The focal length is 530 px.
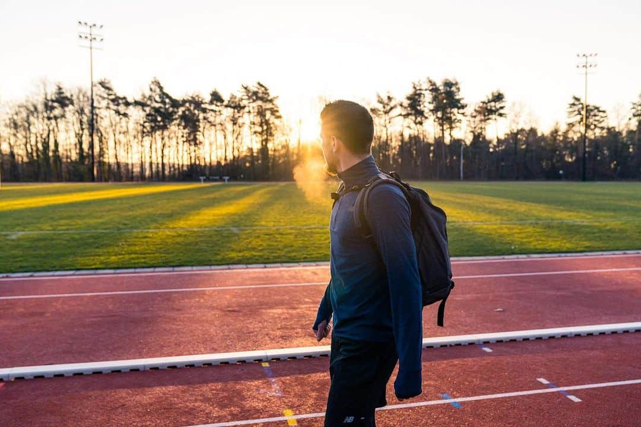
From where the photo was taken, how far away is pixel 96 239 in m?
15.3

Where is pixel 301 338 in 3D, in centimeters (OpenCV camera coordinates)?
(-24, 158, 671)

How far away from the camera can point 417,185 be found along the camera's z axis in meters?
55.8

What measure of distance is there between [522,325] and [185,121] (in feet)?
234

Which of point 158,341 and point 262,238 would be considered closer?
point 158,341

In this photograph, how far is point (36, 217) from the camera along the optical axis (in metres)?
20.5

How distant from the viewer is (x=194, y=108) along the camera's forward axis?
73750 millimetres

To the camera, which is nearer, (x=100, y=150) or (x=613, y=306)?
(x=613, y=306)

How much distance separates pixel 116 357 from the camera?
235 inches

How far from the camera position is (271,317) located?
25.2ft

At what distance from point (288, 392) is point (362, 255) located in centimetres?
291

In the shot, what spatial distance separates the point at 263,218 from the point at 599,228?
1225 cm

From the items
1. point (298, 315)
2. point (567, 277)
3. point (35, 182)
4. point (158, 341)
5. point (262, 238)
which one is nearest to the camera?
point (158, 341)

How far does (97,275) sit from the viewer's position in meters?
10.8

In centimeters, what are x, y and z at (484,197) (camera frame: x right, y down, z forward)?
(1015, -97, 3278)

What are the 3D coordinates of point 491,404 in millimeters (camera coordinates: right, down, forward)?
(1527, 1713, 4742)

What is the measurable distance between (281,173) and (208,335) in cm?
6819

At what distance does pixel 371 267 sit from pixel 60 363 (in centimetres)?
468

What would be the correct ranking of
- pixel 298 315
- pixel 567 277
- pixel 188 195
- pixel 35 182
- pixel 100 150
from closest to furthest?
1. pixel 298 315
2. pixel 567 277
3. pixel 188 195
4. pixel 35 182
5. pixel 100 150

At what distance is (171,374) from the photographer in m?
5.50

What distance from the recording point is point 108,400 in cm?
486

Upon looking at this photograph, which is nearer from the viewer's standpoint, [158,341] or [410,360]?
[410,360]

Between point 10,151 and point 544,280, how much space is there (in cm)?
7123
